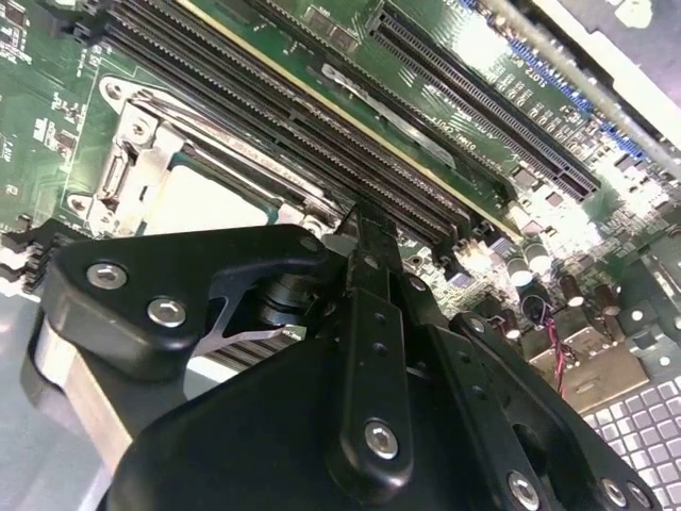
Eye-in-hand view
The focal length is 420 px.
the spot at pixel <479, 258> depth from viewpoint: 14.9 centimeters
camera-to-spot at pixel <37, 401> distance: 8.1 centimeters
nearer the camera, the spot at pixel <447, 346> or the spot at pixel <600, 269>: the spot at pixel <447, 346>
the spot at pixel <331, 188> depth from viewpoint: 15.7 centimeters
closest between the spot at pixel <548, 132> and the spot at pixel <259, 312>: the spot at pixel <259, 312>
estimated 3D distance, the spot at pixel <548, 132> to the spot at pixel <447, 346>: 8.5 centimeters
